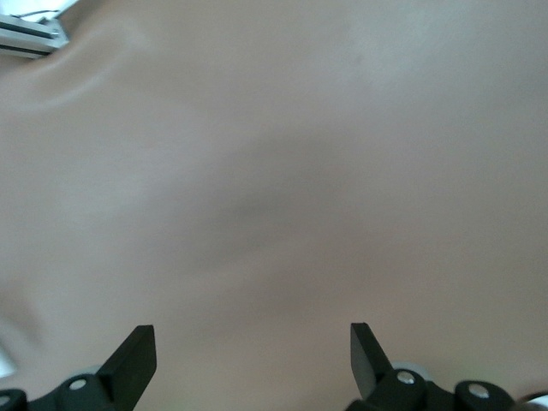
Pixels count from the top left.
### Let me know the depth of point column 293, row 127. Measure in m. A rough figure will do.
Close to 0.53 meters.

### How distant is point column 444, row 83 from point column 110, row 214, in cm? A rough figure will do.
Around 62 centimeters, point to point.

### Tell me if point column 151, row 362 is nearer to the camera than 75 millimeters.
no

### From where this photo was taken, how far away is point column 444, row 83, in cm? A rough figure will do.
Estimated at 48 centimeters.

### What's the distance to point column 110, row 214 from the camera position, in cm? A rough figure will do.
It's 64 centimeters away.

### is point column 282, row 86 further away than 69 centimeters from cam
no

